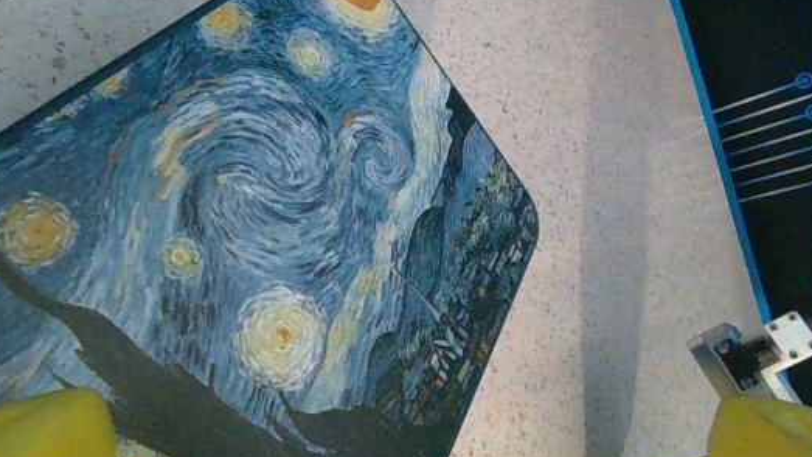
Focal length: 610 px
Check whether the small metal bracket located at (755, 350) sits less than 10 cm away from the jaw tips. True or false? false
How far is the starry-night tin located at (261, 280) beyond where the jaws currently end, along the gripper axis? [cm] 4.6 cm
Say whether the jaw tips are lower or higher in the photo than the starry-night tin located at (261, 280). lower
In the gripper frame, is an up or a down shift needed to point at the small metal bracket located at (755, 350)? down
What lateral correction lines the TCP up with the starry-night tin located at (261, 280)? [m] left: 0.034 m
